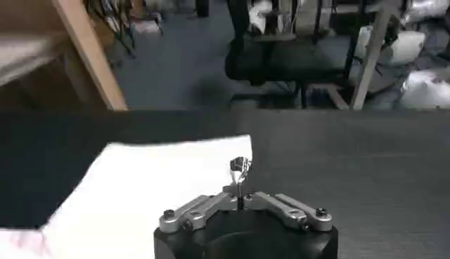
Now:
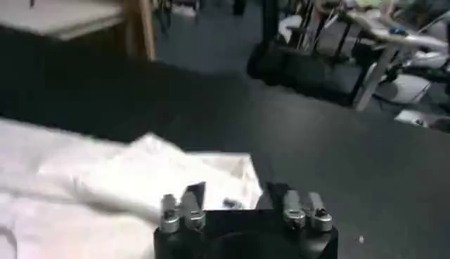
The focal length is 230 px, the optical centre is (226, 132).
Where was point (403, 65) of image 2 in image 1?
[402, 21]
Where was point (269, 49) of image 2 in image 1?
[246, 44]
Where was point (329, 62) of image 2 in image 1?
[311, 41]
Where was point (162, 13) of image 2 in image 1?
[123, 34]
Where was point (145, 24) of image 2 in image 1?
[84, 54]
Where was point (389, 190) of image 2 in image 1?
out of view
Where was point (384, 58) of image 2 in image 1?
[380, 19]
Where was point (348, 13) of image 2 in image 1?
out of view
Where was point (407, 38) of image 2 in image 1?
out of view
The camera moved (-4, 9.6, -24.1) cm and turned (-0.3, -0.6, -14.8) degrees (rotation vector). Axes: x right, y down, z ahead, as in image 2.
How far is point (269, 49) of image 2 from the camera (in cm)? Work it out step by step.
Same point in image 1: (246, 44)
Lens distortion: small
With the camera's turn undone = (246, 44) rotated by (0.3, 0.6, 14.8) degrees = (270, 51)
Parallax in y = 51 - 49 = 2 px, too small to triangulate
Estimated depth ≈ 150.8 cm
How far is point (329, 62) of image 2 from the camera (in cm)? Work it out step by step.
Same point in image 1: (311, 41)
Lens distortion: small
With the camera's turn undone = (311, 41) rotated by (0.3, 0.6, 14.8) degrees = (335, 64)
Parallax in x = 335 - 329 = 6 px, too small to triangulate
Estimated depth ≈ 347.3 cm
